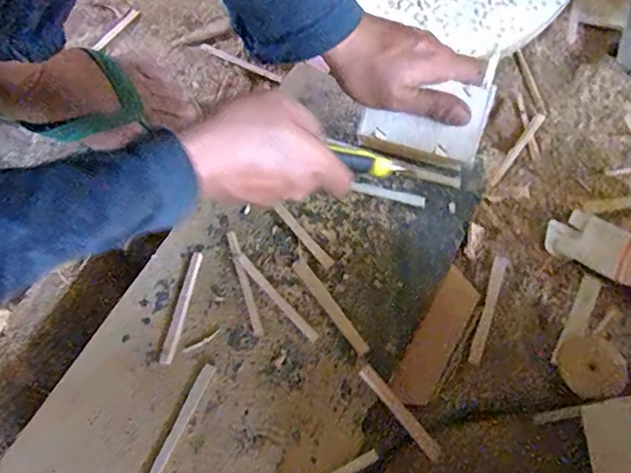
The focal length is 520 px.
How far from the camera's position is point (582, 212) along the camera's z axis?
46.0 centimetres

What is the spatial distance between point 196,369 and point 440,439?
0.189 meters

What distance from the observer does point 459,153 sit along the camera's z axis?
42.3 cm

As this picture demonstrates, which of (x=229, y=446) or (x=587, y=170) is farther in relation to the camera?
(x=587, y=170)

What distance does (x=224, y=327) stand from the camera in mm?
407

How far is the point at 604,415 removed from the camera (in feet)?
1.237

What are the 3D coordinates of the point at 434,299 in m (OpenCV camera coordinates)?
(0.097, 0.051, 0.420)

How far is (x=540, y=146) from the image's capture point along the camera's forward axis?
1.616ft

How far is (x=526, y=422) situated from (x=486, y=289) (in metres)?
0.104

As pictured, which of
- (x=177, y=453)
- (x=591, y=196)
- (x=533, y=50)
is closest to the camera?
(x=177, y=453)

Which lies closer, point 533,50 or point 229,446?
point 229,446

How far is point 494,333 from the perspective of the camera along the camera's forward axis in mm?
411

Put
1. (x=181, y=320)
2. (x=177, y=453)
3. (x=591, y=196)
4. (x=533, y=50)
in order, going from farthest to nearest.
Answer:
1. (x=533, y=50)
2. (x=591, y=196)
3. (x=181, y=320)
4. (x=177, y=453)

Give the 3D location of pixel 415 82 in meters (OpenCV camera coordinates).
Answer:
(0.077, -0.119, 0.398)

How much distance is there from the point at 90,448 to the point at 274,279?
0.590 ft

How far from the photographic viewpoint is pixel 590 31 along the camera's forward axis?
537mm

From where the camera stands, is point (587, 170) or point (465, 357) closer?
point (465, 357)

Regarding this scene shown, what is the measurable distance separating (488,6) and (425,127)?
0.613ft

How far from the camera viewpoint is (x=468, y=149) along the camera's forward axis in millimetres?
421

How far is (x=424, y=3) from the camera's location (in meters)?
0.524

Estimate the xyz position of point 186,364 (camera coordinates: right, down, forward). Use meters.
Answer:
(-0.098, 0.098, 0.396)

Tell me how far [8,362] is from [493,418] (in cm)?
38.7

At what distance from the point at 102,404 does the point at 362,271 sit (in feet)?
0.728
